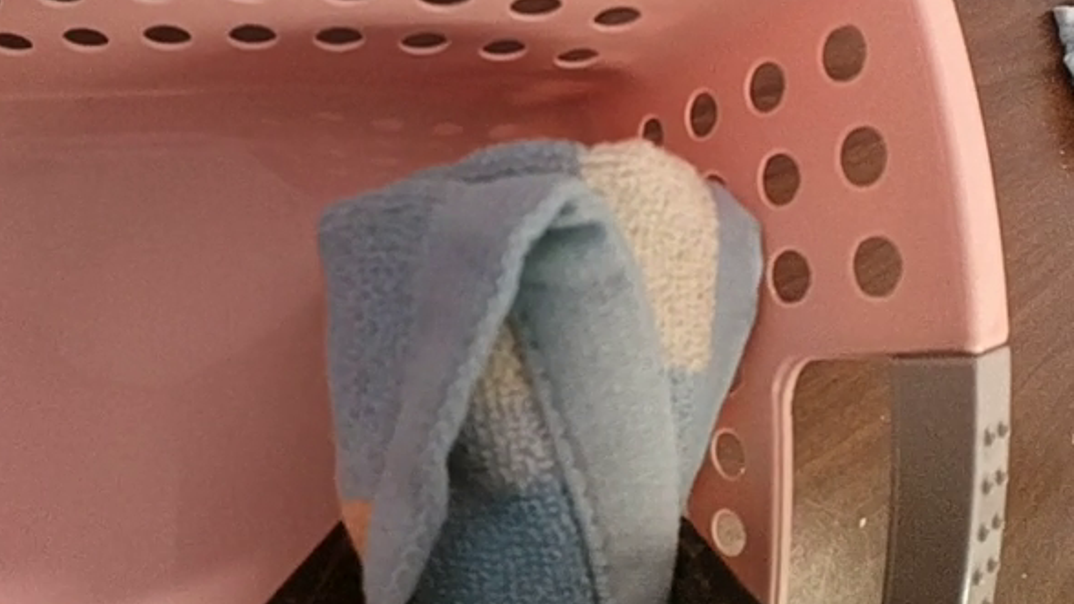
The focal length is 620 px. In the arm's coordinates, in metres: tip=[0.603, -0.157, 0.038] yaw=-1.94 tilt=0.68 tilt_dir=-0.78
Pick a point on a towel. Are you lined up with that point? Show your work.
Towel: pixel (544, 301)
Spot straight below the gripper: (510, 552)
Error right in the picture ≈ -0.008 m (measured in the arm's xy plane; from this camera angle, the point appears right of the landing spot)
Error up in the picture ≈ 0.039 m
Picture right, in the arm's axes = (cos(yaw), sin(yaw)) = (cos(-1.94), sin(-1.94)) = (-0.361, -0.933)
Picture up, in the arm's axes = (-sin(yaw), cos(yaw)) = (0.933, -0.361)
Move = error right · picture right + error up · picture up = -0.008 · (-0.361, -0.933) + 0.039 · (0.933, -0.361) = (0.039, -0.007) m
Goal = tip + move = (0.603, -0.157) + (0.039, -0.007) = (0.642, -0.164) m
Length of the move = √(0.039² + (-0.007)²) = 0.040 m
Lined up (within 0.02 m)? 0.040 ≥ 0.02, so no
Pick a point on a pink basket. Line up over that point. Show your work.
Pink basket: pixel (205, 8)
Spot straight below the gripper: (510, 552)
Error right in the picture ≈ -0.053 m
Error up in the picture ≈ 0.084 m
Picture right, in the arm's axes = (cos(yaw), sin(yaw)) = (cos(-1.94), sin(-1.94)) = (-0.361, -0.933)
Picture up, in the arm's axes = (-sin(yaw), cos(yaw)) = (0.933, -0.361)
Move = error right · picture right + error up · picture up = -0.053 · (-0.361, -0.933) + 0.084 · (0.933, -0.361) = (0.098, 0.019) m
Goal = tip + move = (0.603, -0.157) + (0.098, 0.019) = (0.701, -0.138) m
Length of the move = √(0.098² + 0.019²) = 0.100 m
Already lined up (within 0.02 m)? 0.100 ≥ 0.02, so no
